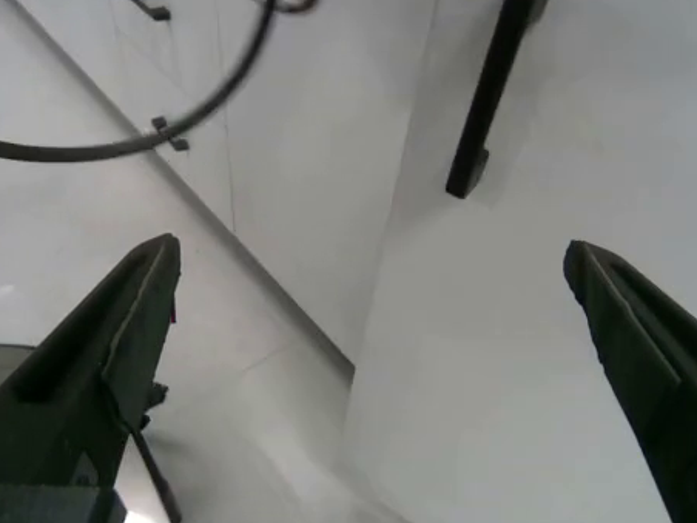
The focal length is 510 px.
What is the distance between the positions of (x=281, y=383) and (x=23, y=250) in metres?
0.580

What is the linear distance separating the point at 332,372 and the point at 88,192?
2.220 feet

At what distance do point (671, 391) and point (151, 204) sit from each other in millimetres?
1105

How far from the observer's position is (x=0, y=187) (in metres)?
1.063

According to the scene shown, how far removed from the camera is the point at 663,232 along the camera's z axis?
0.308 meters

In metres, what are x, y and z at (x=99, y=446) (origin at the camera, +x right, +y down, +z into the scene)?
(-0.043, 0.032, 0.085)

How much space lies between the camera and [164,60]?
79.3cm

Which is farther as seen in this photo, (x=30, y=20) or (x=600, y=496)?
(x=30, y=20)

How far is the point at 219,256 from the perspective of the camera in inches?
39.10

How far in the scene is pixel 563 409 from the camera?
43.2 centimetres

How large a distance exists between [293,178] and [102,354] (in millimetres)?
553

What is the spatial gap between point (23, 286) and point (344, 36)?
78.8 cm

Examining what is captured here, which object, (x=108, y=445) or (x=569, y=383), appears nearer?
(x=108, y=445)

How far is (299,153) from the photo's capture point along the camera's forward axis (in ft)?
1.940

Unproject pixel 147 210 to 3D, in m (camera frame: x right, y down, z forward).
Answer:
(-0.429, -0.109, 1.057)

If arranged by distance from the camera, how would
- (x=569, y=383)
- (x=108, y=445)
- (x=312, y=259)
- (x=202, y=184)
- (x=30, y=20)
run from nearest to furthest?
(x=108, y=445) → (x=569, y=383) → (x=312, y=259) → (x=202, y=184) → (x=30, y=20)

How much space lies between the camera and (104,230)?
1.010m

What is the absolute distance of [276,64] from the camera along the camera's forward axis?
21.60 inches

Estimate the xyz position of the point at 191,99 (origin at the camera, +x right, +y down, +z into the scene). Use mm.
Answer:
(-243, -252, 773)

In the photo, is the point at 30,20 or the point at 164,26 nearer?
the point at 164,26

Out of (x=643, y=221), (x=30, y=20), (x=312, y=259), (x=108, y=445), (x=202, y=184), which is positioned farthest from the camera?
(x=30, y=20)

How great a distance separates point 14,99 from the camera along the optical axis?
4.163 ft

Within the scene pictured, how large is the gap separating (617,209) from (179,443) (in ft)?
2.201
